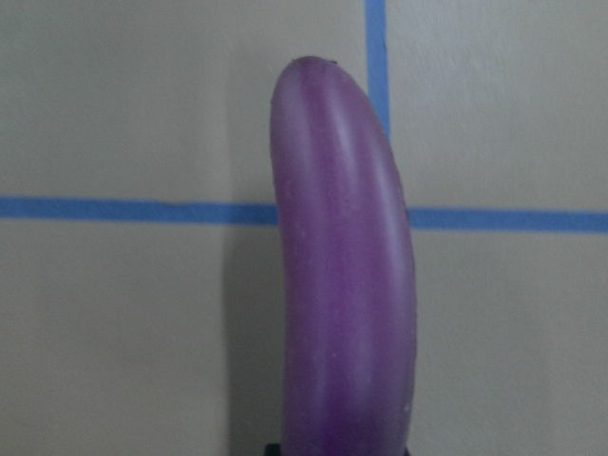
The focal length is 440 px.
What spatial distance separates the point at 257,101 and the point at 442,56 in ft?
0.30

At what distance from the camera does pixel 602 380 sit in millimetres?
202

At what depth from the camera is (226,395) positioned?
200 mm

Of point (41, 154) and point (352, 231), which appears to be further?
point (41, 154)

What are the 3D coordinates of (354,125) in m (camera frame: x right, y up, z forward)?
(0.014, 0.030, 0.126)

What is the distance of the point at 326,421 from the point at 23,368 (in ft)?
0.53

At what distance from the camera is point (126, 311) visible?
0.672ft

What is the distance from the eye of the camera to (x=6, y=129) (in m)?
0.21

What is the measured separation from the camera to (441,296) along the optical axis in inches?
8.03

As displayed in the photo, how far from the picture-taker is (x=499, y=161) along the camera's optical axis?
210 millimetres

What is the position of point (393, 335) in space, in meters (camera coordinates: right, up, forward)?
(0.024, -0.028, 0.117)

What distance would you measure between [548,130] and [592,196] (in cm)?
3.7

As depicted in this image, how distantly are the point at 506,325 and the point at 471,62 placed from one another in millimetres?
127

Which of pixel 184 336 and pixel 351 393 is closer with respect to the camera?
pixel 351 393

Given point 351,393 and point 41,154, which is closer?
point 351,393

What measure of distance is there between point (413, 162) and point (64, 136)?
0.17 metres

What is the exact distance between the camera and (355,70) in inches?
8.42

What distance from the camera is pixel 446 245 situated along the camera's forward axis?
8.11 inches

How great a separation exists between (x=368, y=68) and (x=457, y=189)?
0.237ft

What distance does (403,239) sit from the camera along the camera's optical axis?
123mm

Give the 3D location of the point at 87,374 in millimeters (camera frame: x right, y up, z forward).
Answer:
(-99, -66, 202)
